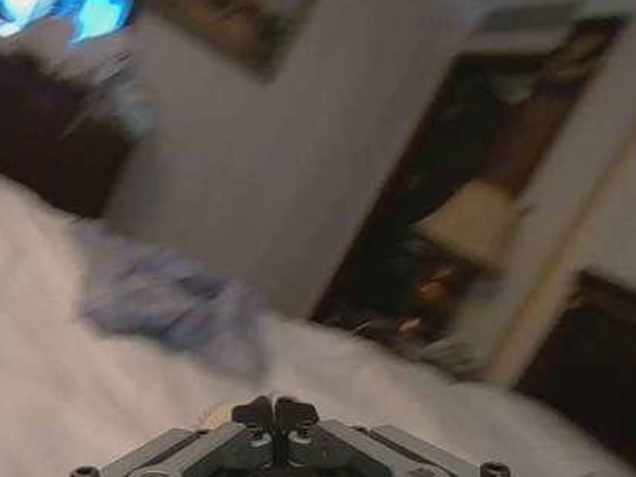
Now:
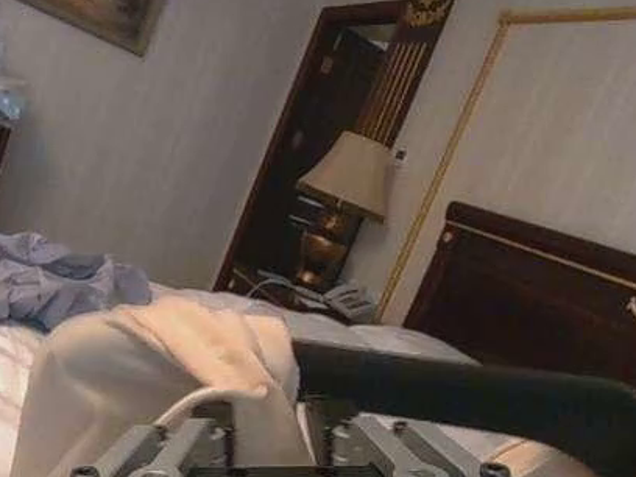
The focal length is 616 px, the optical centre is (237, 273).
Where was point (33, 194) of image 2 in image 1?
[146, 205]
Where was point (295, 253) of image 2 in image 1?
[402, 297]
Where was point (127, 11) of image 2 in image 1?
[260, 39]
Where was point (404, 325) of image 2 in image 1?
[515, 389]
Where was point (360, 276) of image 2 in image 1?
[468, 332]
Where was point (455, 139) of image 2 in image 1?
[592, 202]
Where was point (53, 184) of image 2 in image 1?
[166, 198]
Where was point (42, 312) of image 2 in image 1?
[170, 329]
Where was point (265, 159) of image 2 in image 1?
[377, 198]
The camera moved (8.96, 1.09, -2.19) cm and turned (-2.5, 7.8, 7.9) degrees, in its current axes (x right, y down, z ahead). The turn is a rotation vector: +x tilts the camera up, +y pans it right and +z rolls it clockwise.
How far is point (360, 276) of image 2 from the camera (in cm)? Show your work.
Same point in image 1: (468, 332)
Lens distortion: small
With the camera's turn undone = (468, 332) rotated by (2.5, -7.8, -7.9) degrees = (380, 278)
Disparity in x = 380 - 360 = 20 px
Pixels from centre = 380 - 237 = 143 px
Depth = (focal length * move right - pixels from centre * move ahead) / disparity = (616 * 8.96 - 143 * (-2.19)) / 20 = (5519.36 - (-313.17)) / 20 = 5832.53 / 20 = 291.6 cm
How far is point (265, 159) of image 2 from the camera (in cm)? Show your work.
Same point in image 1: (377, 198)
Lens distortion: small
With the camera's turn undone = (377, 198) rotated by (2.5, -7.8, -7.9) degrees = (279, 160)
Disparity in x = 279 - 265 = 14 px
Pixels from centre = 279 - 237 = 42 px
Depth = (focal length * move right - pixels from centre * move ahead) / disparity = (616 * 8.96 - 42 * (-2.19)) / 14 = (5519.36 - (-91.98)) / 14 = 5611.34 / 14 = 400.8 cm
